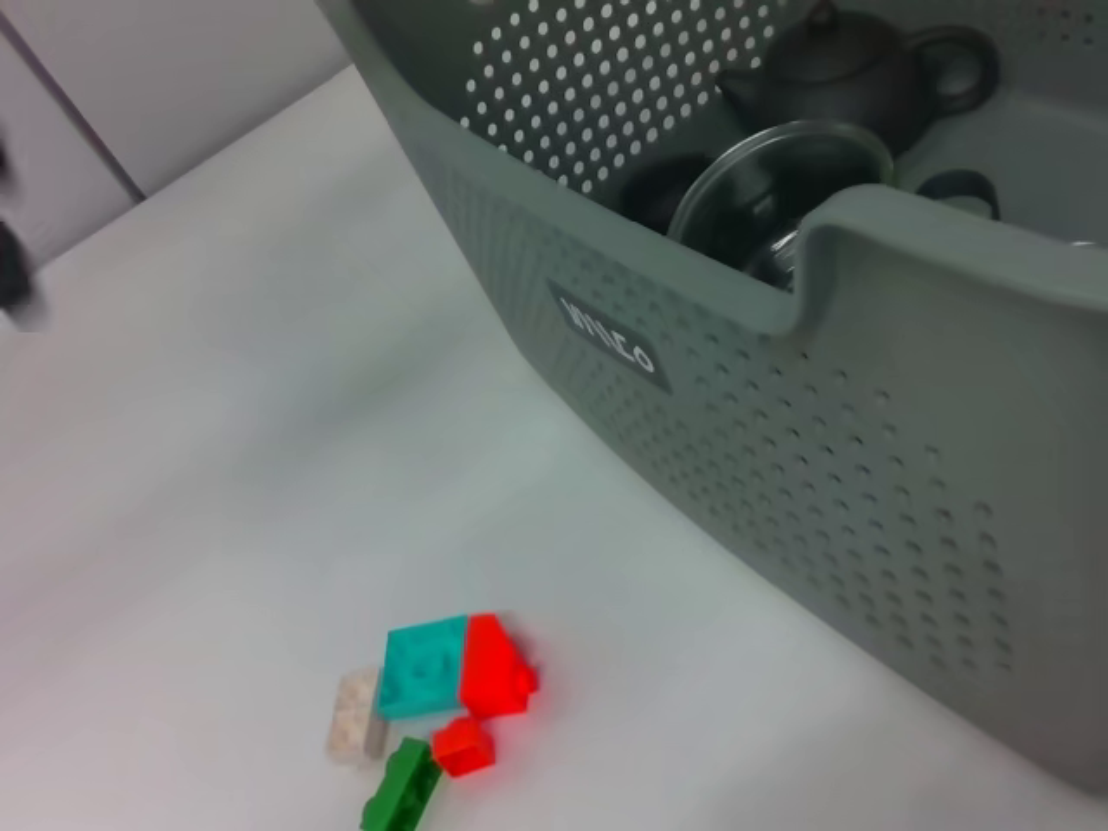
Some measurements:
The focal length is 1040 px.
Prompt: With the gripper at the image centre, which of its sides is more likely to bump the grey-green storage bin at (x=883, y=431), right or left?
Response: right

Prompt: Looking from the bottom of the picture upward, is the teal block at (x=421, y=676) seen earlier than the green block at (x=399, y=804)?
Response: no

